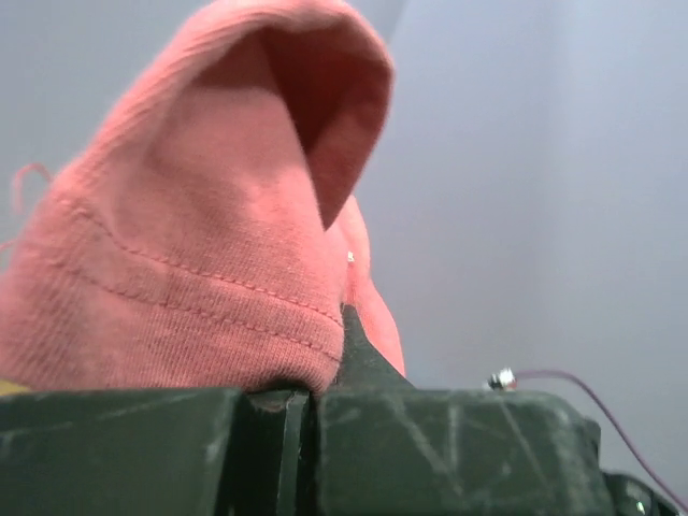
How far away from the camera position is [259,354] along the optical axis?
0.083m

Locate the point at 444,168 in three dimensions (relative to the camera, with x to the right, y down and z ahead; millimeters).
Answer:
(195, -192, 840)

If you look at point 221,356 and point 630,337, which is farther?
point 630,337

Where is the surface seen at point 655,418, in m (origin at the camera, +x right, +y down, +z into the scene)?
(0.530, 0.266, 0.715)

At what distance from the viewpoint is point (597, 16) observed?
0.647 m

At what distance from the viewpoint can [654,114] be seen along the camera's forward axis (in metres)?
0.631

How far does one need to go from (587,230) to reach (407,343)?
0.450 metres

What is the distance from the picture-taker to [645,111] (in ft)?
2.086

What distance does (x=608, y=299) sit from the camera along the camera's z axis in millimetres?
723

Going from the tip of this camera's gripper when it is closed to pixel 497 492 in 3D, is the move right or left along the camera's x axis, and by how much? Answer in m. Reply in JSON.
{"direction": "right", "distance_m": 0.016}

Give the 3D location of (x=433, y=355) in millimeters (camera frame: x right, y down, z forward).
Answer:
(195, 205, 945)

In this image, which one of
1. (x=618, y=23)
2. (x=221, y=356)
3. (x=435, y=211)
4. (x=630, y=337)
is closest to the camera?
(x=221, y=356)

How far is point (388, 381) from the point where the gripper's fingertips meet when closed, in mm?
71

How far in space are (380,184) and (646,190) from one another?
491 millimetres

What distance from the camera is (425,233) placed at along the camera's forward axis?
0.896 meters

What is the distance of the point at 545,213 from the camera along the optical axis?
2.458 ft

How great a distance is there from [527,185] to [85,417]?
81.8 cm

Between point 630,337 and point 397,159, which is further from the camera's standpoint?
point 397,159

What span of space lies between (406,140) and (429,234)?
7.99 inches

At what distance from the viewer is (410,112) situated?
859 mm

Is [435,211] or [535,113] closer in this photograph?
[535,113]

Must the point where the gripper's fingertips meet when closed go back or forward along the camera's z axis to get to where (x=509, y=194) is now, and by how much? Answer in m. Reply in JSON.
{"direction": "forward", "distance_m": 0.628}

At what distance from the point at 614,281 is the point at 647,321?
0.275 ft

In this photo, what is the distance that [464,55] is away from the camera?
2.536ft

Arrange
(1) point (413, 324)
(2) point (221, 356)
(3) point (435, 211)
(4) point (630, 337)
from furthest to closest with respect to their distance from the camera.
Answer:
(1) point (413, 324) → (3) point (435, 211) → (4) point (630, 337) → (2) point (221, 356)

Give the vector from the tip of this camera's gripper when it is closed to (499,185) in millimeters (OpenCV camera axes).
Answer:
(291, -163, 635)
